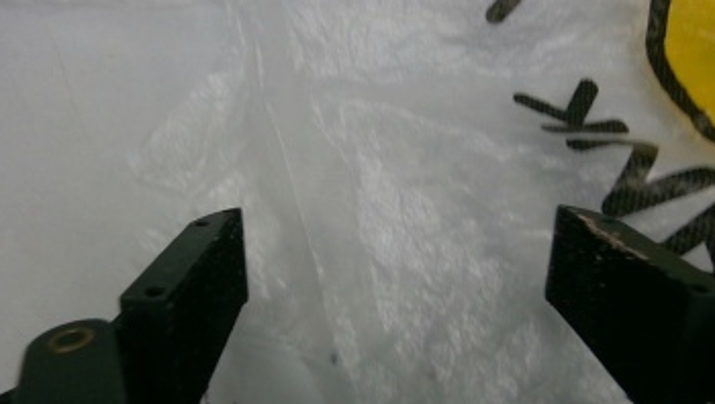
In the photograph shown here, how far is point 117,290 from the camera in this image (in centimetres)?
11.6

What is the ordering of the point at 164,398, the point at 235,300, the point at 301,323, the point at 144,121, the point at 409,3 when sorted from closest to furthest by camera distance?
the point at 164,398, the point at 235,300, the point at 301,323, the point at 144,121, the point at 409,3

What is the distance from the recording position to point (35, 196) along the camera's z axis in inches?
5.05

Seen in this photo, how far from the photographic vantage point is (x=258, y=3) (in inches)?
6.47

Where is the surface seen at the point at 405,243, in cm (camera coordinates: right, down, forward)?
(1.3, 1.1, 12.2)

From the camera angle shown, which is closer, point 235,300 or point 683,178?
point 235,300

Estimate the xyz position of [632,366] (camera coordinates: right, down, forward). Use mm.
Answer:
(46, 27, 74)

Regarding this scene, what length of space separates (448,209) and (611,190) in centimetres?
4.5

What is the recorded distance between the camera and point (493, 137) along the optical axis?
137 mm

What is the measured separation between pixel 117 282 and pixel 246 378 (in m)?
0.044

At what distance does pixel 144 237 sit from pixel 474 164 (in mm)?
97

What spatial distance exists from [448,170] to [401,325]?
0.155 feet

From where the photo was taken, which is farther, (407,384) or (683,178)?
(683,178)

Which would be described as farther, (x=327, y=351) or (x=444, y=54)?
(x=444, y=54)

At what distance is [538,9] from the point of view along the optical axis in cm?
16.2

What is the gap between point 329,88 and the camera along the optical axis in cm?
14.6

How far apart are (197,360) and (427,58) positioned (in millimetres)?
122

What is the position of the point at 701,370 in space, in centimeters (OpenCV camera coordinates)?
(5.2, 2.6, 6.8)

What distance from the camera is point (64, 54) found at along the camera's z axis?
0.504 ft

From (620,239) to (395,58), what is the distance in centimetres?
10.0

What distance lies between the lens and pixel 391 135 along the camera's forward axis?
0.137m

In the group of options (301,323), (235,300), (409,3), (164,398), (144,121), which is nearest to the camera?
(164,398)

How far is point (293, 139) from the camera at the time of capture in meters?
0.136
